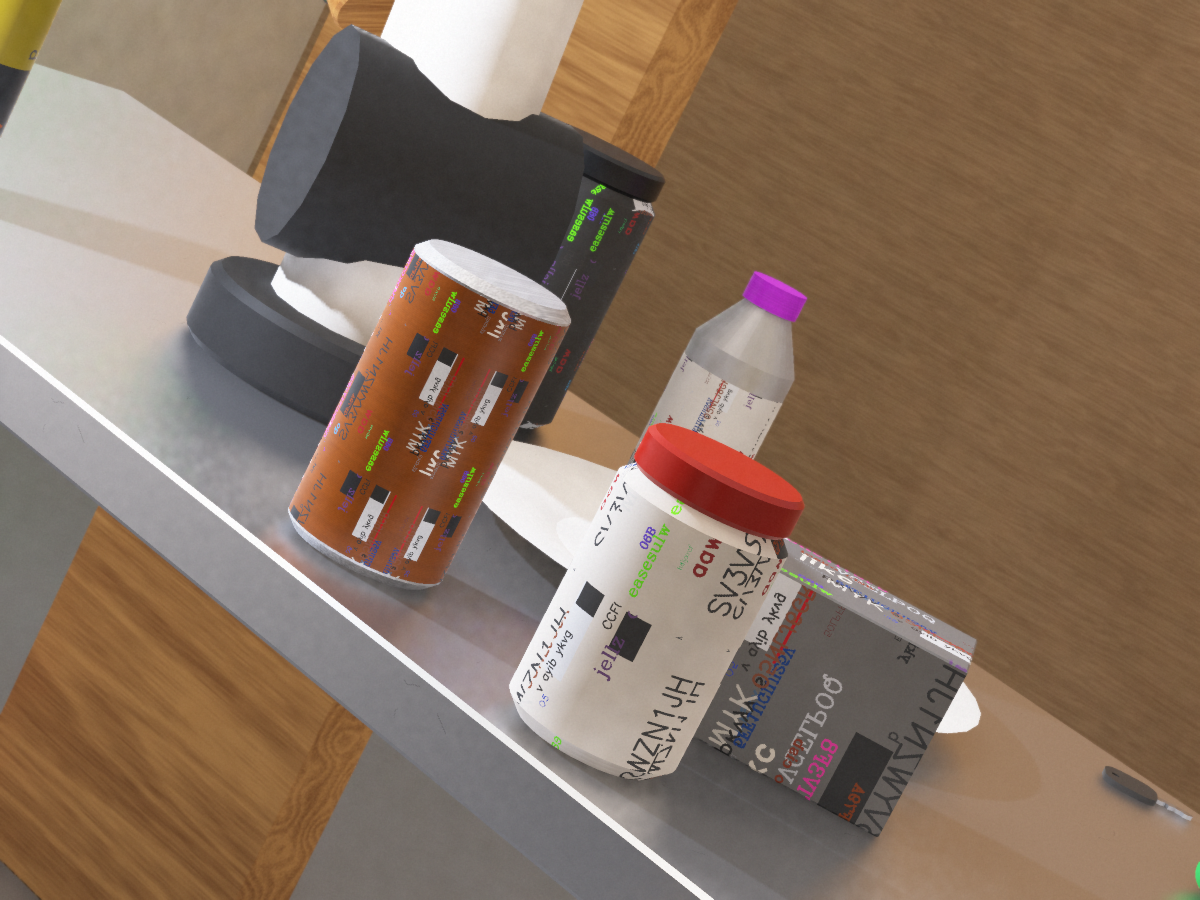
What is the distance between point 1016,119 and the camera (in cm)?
461.7

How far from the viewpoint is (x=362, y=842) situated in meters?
3.446

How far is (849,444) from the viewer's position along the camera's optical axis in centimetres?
473.1

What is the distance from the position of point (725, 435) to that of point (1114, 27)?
332.8cm

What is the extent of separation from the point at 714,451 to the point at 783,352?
422mm

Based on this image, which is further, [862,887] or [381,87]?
[381,87]

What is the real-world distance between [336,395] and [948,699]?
342 mm

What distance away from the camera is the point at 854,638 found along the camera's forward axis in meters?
1.036

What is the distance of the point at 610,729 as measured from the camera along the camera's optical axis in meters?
0.950

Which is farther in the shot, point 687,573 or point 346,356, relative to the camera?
point 346,356

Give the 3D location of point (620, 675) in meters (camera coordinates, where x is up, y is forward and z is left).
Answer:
(-0.077, 0.946, -0.007)

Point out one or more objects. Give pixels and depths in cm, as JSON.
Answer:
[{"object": "key", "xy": [1138, 790], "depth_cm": 131.2}]

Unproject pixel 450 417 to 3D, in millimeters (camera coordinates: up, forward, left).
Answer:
(12, 1029, 56)

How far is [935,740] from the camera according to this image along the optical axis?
4.030ft

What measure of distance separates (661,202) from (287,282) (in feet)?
12.141

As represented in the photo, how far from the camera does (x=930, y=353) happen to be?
183.75 inches

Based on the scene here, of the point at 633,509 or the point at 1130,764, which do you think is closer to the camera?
the point at 633,509

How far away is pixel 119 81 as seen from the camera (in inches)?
196.79
